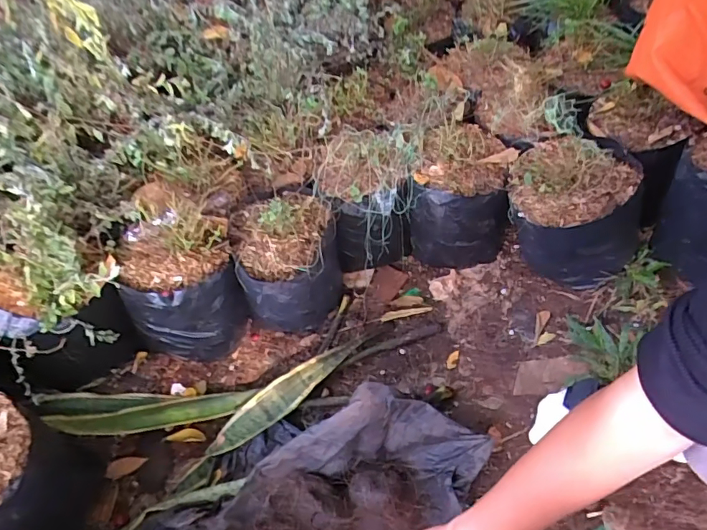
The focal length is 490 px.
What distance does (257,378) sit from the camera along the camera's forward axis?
2.300 feet

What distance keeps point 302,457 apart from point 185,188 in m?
0.396

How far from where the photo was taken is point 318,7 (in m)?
0.809

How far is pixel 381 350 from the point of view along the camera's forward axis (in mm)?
698

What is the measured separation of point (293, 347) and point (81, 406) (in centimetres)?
27.4

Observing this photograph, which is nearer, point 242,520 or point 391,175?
point 242,520

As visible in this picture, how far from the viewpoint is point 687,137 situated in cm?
60.3

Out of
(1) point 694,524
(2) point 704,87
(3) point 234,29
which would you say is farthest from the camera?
(3) point 234,29

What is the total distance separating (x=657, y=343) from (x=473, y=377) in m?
0.377

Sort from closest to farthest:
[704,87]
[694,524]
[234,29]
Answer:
1. [694,524]
2. [704,87]
3. [234,29]

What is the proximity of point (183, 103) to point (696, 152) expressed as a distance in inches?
27.23

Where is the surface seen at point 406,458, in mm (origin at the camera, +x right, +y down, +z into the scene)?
(66, 236, 587)

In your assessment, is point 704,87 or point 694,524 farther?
point 704,87

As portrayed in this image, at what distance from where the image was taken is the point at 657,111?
62.9 cm

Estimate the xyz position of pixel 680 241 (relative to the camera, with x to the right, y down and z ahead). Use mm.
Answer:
(416, -31, 596)

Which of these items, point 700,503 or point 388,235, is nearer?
point 700,503

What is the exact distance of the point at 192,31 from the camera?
2.712ft

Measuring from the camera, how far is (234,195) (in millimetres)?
722

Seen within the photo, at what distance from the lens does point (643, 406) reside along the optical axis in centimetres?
30.9

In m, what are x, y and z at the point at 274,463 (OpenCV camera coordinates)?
(-0.091, 0.230, 0.566)

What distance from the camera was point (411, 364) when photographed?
68.8 centimetres

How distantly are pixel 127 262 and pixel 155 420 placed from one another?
0.643 feet

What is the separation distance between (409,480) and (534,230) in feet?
1.114
